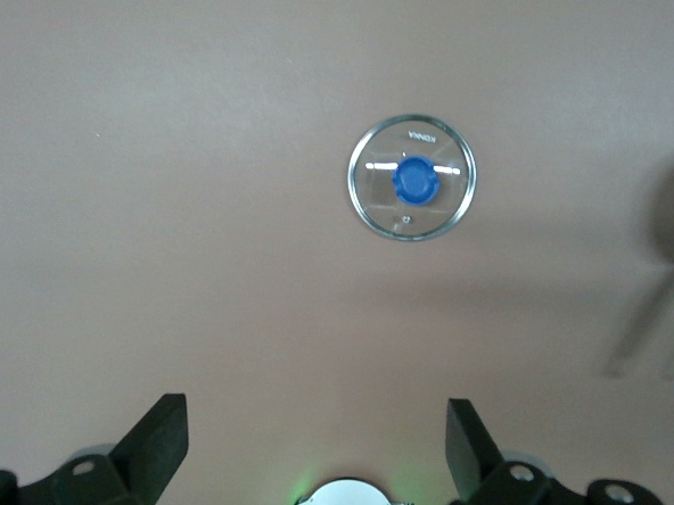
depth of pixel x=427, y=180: 0.55 m
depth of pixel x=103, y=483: 0.10 m
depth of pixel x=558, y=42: 0.56 m
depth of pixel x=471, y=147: 0.59 m
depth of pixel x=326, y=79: 0.59 m
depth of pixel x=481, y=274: 0.63 m
